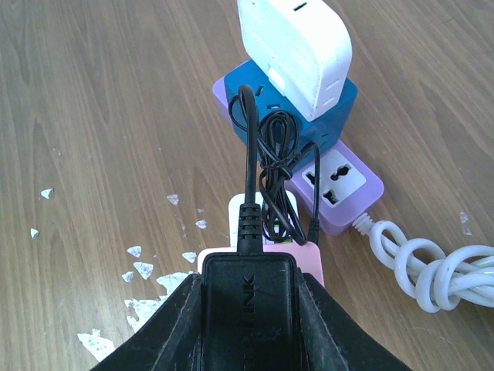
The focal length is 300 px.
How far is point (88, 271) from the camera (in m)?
0.244
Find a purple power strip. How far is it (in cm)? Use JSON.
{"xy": [335, 218], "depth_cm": 20.6}
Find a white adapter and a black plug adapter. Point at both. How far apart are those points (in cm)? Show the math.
White adapter: at (297, 40), depth: about 12.2 cm
Black plug adapter: at (251, 332), depth: about 7.8 cm
Offset in the image plane: about 9.9 cm
Depth offset = 12.2 - 7.8 = 4.4 cm
Distance = sqrt(offset in the image plane^2 + depth offset^2) = sqrt(9.9^2 + 4.4^2) = 10.8 cm
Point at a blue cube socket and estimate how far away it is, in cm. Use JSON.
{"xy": [323, 131], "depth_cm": 18.2}
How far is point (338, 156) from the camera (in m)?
0.221
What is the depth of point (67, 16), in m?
0.352
